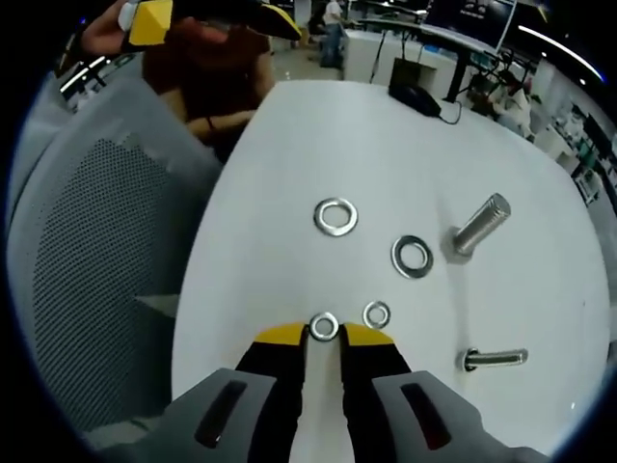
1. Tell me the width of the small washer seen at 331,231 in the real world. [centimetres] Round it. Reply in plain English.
The span of the small washer seen at 331,231 from edge to edge is 3 centimetres.
